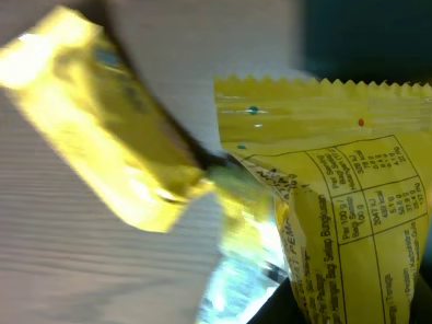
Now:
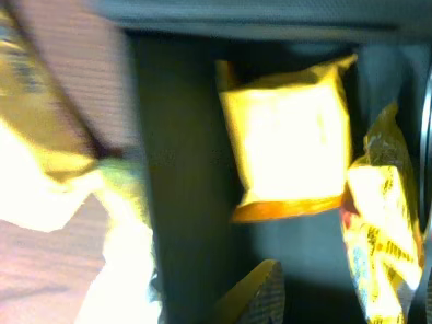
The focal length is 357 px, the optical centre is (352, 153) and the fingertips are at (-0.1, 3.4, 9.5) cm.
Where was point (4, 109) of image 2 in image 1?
[118, 130]
